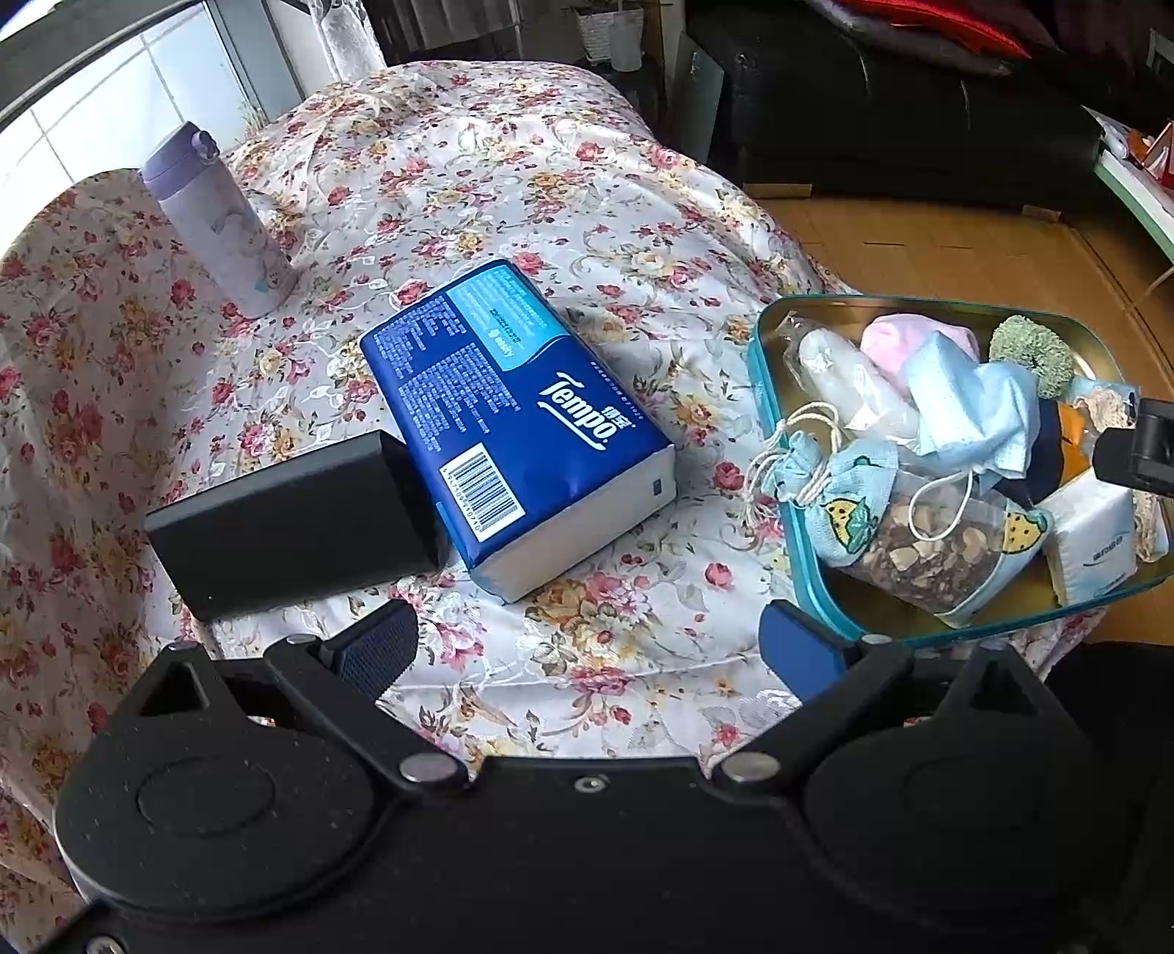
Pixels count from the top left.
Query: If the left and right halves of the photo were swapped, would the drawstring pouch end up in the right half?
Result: no
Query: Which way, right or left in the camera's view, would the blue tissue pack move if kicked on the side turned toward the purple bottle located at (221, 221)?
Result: right
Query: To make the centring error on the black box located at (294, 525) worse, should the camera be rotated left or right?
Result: right
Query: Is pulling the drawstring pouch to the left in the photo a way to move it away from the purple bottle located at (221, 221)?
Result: no
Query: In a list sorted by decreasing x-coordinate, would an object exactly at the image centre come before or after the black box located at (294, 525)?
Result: before
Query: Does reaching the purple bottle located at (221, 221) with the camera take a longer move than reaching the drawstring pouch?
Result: yes
